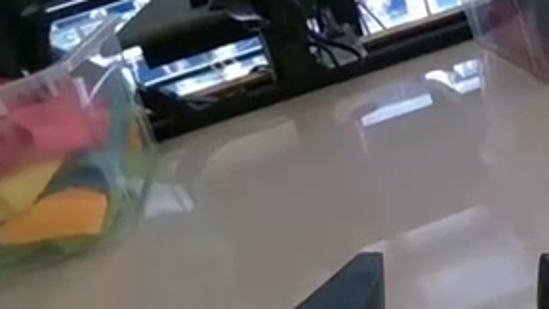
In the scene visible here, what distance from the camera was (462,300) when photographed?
1.067 ft

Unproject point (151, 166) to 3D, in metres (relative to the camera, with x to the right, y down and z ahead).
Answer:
(-0.120, 0.013, 0.676)

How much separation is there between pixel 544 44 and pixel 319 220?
255 millimetres

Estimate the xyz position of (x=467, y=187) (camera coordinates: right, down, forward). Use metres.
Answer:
(0.137, 0.024, 0.427)

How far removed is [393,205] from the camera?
0.443 m

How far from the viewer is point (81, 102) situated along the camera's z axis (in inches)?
21.00

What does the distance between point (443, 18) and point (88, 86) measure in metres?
0.424

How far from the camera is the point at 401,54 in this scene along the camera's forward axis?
72.7 centimetres

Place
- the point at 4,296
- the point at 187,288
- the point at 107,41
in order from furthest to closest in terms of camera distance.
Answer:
the point at 107,41 → the point at 4,296 → the point at 187,288

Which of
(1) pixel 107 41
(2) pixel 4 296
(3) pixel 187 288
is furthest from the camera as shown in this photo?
(1) pixel 107 41

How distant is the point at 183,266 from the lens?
0.477 m

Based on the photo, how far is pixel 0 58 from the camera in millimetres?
572

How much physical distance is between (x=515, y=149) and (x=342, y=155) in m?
0.160

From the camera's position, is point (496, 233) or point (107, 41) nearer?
point (496, 233)

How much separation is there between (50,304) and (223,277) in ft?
0.464

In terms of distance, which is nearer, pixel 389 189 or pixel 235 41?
pixel 389 189

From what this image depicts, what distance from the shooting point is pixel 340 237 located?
0.432m

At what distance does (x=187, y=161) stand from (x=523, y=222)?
1.281 feet

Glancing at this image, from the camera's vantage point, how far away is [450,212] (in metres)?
0.407

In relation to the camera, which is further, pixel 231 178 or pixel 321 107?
pixel 321 107

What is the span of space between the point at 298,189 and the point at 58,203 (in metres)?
0.190

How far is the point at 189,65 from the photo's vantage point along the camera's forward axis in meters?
0.959

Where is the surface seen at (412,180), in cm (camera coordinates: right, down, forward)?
(10.5, 1.9, 46.5)
